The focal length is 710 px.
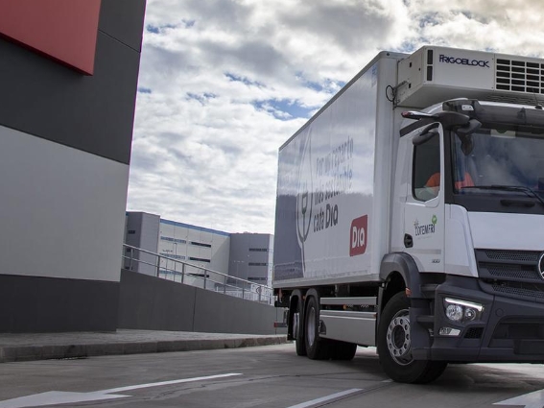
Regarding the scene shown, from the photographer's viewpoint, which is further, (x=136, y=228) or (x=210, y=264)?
(x=210, y=264)

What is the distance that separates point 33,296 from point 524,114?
11.2 m

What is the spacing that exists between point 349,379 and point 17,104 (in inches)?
369

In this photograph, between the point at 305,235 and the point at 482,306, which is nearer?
the point at 482,306

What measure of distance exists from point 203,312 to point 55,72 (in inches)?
450

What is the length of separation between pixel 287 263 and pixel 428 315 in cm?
661

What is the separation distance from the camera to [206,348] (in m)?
15.7

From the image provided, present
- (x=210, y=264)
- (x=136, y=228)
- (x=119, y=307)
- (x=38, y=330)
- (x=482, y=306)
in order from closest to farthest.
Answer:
(x=482, y=306), (x=38, y=330), (x=119, y=307), (x=136, y=228), (x=210, y=264)

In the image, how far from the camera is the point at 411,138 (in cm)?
854

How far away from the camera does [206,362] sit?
38.1 feet

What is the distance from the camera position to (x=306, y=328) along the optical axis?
41.9 ft

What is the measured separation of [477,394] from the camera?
7550 millimetres

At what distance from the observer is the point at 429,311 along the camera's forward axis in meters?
7.74

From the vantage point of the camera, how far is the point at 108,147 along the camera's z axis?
1713 centimetres

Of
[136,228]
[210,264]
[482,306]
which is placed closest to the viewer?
[482,306]

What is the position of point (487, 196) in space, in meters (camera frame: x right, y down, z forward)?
(2.29, -0.08, 7.50)

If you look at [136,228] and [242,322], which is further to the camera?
[136,228]

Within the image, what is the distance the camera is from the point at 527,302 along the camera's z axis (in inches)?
287

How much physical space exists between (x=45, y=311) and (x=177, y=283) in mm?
7794

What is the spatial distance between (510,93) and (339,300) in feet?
13.2

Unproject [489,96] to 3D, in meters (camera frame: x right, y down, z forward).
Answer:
(2.65, -1.31, 8.57)

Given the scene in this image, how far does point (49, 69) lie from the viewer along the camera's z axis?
50.5 feet

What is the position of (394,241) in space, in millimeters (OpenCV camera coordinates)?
(1508, 460, 8706)
